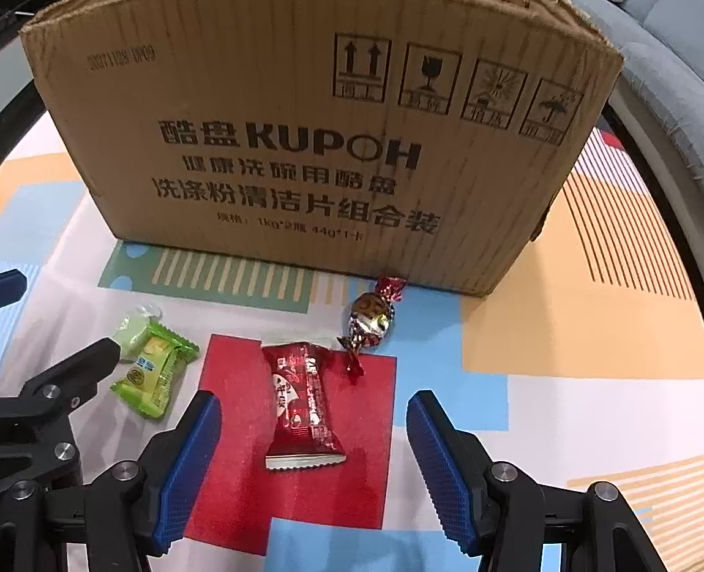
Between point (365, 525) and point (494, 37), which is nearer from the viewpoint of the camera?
point (494, 37)

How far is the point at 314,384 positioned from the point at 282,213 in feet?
0.261

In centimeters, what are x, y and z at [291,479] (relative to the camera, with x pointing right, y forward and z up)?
(-2.6, 15.5, -8.8)

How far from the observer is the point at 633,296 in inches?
8.92

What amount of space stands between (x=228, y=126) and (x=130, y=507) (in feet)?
0.425

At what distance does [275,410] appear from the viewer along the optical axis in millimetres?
156

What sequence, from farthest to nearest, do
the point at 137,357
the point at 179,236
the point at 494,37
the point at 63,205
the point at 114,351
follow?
the point at 63,205
the point at 179,236
the point at 137,357
the point at 114,351
the point at 494,37

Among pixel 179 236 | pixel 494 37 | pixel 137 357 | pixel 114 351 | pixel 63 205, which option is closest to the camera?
pixel 494 37

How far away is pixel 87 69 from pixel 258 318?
0.491ft

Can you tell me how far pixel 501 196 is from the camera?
0.142 meters

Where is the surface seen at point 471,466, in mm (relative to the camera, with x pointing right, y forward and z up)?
(31, 85, -45)

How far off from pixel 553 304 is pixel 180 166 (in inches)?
8.80

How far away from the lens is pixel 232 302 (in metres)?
0.200

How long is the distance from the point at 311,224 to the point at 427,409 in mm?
101

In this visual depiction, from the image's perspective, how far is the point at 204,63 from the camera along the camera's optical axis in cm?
10.6

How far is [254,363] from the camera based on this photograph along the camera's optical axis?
0.601 feet

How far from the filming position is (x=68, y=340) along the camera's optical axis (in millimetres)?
177

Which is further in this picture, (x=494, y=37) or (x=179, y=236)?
(x=179, y=236)

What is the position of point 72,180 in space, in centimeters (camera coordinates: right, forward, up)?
(-23.3, 24.6, 9.2)

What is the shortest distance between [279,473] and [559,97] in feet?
0.615

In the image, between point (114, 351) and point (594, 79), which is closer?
point (594, 79)

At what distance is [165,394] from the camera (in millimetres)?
162

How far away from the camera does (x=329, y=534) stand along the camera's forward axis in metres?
0.143
